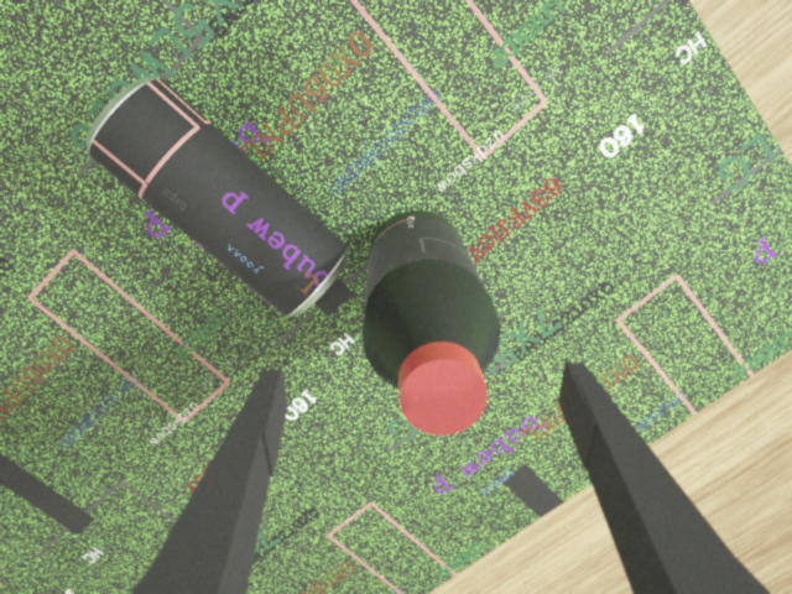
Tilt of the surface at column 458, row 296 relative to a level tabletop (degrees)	63 deg
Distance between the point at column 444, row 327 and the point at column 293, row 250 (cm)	11.0 centimeters
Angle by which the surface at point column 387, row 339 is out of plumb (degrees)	27 deg
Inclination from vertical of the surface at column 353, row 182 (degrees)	90 deg
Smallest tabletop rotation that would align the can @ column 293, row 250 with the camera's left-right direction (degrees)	44 deg
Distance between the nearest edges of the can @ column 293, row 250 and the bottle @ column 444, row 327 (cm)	1.1 centimeters
